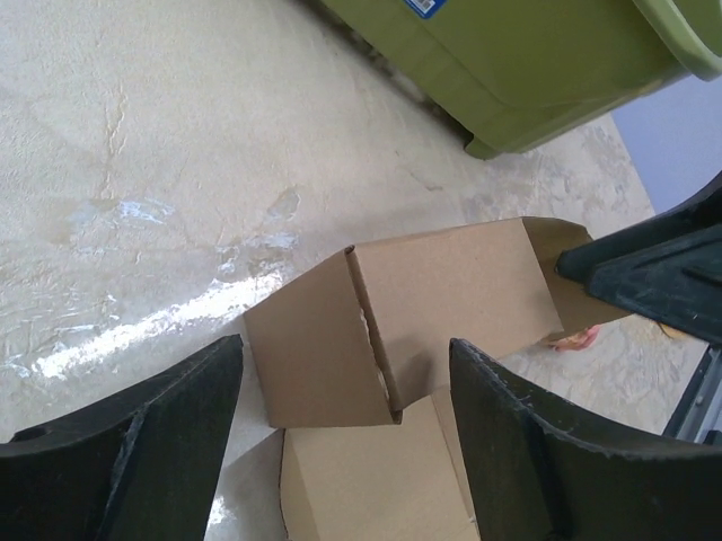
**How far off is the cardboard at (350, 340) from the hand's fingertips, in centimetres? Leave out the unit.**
0.7

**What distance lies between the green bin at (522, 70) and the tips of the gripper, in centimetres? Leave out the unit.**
23.4

